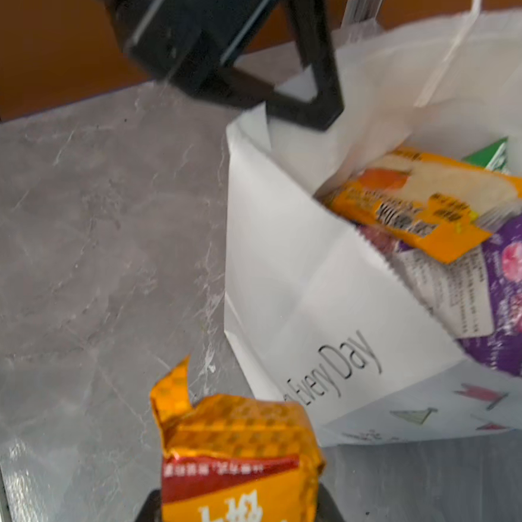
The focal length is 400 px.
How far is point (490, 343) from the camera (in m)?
0.195
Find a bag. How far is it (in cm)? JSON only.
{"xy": [336, 341], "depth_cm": 18.7}
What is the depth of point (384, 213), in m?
0.218
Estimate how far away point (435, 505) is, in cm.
34.9
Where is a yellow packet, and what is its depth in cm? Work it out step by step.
Position in the image: (241, 470)
Endpoints: (161, 501), (317, 489)
Size in the image = √((317 − 161)² + (501 − 489)²) = 156 px
True size ≈ 3.1 cm
Distance from the camera = focal length × true size ÷ size in the image = 400 × 3.1 ÷ 156 = 7.9 cm
